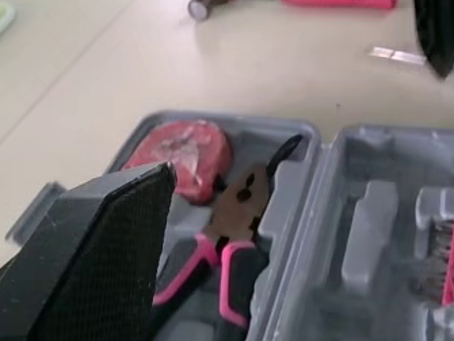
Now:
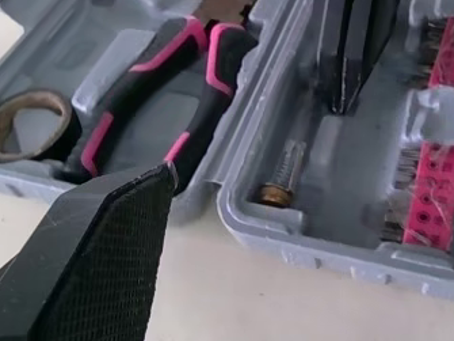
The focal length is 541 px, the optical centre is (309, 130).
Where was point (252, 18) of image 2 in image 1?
[262, 231]
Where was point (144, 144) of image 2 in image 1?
out of view
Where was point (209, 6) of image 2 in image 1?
[219, 220]
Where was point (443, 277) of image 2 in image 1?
out of view
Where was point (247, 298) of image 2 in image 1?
out of view
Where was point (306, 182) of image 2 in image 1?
out of view
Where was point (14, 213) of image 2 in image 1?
out of view
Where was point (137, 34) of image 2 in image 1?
hidden
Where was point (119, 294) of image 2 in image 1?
on the gripper
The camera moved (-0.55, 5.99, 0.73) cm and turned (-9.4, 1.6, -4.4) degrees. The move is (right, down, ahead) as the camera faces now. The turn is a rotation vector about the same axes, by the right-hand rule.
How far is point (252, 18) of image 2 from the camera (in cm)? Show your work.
Same point in image 1: (262, 231)
Lens distortion: small
With the camera's turn undone = (262, 231) rotated by (9.4, -1.6, 4.4) degrees = (243, 137)
Disparity in y = 137 - 18 = 119 px
Pixels from centre = 137 - 130 = 7 px
Depth = (focal length × move down - pixels from centre × move ahead) / disparity = (541 × 5.99 - 7 × 0.73) / 119 = (3240.59 - 5.11) / 119 = 3235.48 / 119 = 27.2 cm
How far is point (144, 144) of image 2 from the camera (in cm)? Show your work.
Same point in image 1: out of view, so can't triangulate
Depth by eye ≈ 23.1 cm
